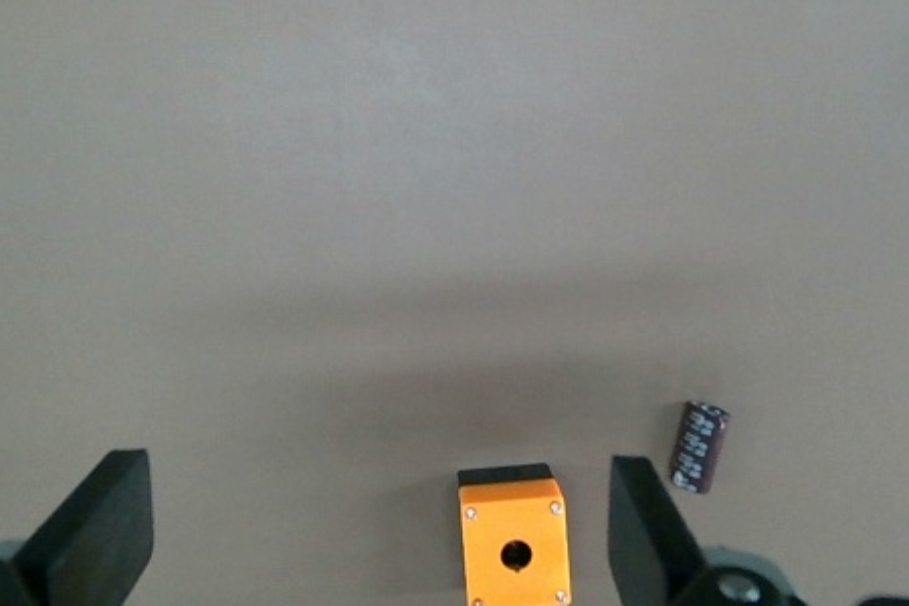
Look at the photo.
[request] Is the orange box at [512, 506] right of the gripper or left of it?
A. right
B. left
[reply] A
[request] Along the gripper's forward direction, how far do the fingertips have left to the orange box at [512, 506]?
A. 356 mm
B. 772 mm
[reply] A
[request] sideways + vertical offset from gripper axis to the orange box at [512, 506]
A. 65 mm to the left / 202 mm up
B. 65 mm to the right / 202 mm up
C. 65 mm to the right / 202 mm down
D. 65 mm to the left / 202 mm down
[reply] C
